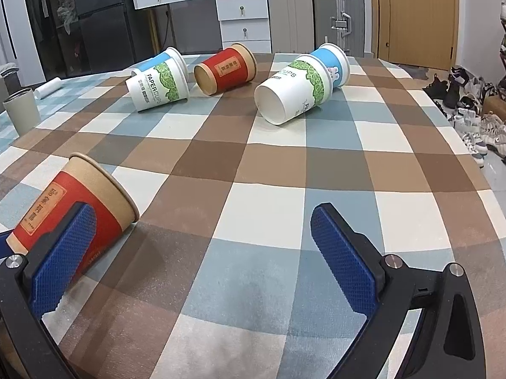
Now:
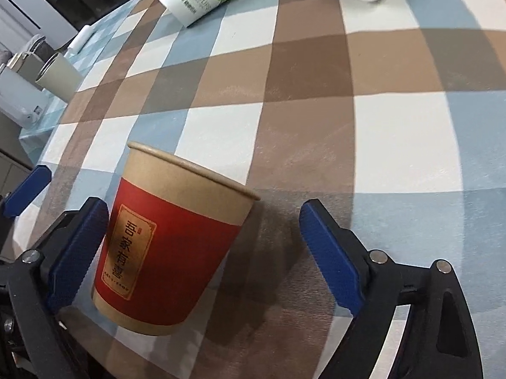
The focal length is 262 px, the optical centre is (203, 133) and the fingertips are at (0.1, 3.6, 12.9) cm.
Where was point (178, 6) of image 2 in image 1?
[138, 93]
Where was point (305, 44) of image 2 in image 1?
[215, 145]
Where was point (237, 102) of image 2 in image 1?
[152, 170]
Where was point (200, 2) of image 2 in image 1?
[154, 96]
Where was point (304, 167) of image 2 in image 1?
[182, 217]
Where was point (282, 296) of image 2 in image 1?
[141, 292]
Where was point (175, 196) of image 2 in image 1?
[88, 184]
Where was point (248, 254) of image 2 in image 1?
[126, 263]
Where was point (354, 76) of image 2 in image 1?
[239, 170]
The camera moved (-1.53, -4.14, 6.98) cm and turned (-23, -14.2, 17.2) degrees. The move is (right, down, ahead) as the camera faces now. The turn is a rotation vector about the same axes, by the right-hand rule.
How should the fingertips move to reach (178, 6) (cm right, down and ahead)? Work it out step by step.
In image 1: (138, 93)
Lens distortion: too large to triangulate
Estimated depth ≈ 27.3 cm
Right of the camera ≈ -2.8 cm
Down from the camera ≈ -14.6 cm
From the fingertips = (right, down, depth) - fingertips = (-2.8, -14.6, 27.3) - (0.1, 3.6, 12.9) = (-2.9, -18.2, 14.4) cm
Is that point where the fingertips would close? no
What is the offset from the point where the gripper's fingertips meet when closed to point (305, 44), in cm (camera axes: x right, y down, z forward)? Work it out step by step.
In image 1: (215, 145)
Lens distortion: too large to triangulate
Estimated depth ≈ 19.2 cm
Right of the camera ≈ 8.3 cm
Down from the camera ≈ -7.3 cm
From the fingertips = (right, down, depth) - fingertips = (8.3, -7.3, 19.2) - (0.1, 3.6, 12.9) = (8.2, -10.9, 6.3) cm
Is that point where the fingertips would close? no
